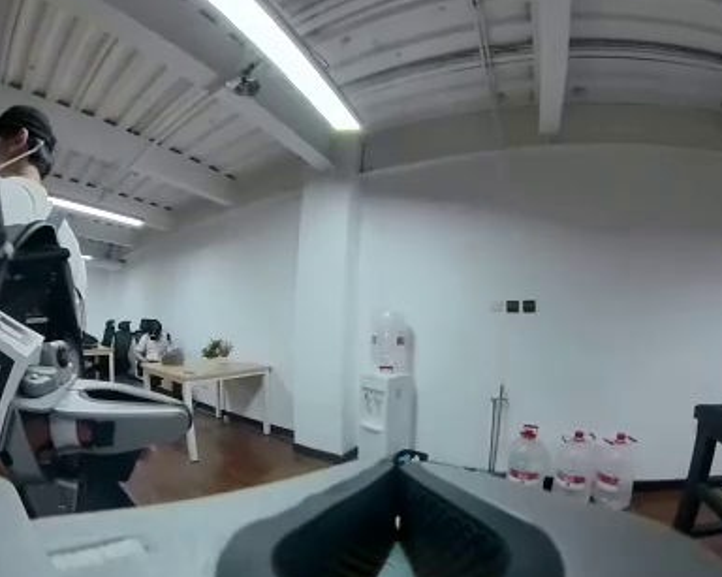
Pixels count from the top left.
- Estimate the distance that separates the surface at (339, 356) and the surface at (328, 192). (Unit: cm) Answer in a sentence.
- The estimated distance from the surface at (328, 192) to the surface at (339, 356) is 135.1 centimeters.
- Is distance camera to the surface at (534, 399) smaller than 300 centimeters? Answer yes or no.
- yes
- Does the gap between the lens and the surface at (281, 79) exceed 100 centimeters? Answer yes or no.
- yes
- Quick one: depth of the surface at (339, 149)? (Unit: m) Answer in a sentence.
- The surface at (339, 149) lies at roughly 2.393 meters from the camera.
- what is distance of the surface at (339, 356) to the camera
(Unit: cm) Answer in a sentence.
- Seen from the camera, the surface at (339, 356) lies at a depth of 210.7 centimeters.
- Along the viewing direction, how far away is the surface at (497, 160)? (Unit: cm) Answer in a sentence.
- Measured from the camera, the surface at (497, 160) is 190.3 centimeters away.
